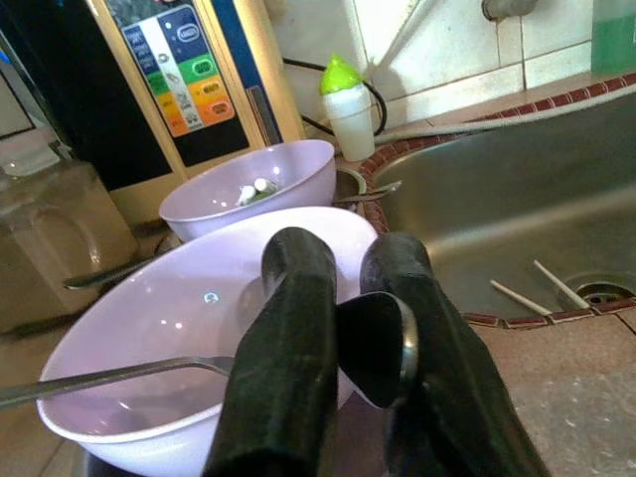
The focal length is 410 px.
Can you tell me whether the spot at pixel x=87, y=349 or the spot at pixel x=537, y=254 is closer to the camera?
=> the spot at pixel x=87, y=349
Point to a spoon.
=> x=379, y=344
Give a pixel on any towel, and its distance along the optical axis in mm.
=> I can't find the towel in this picture.
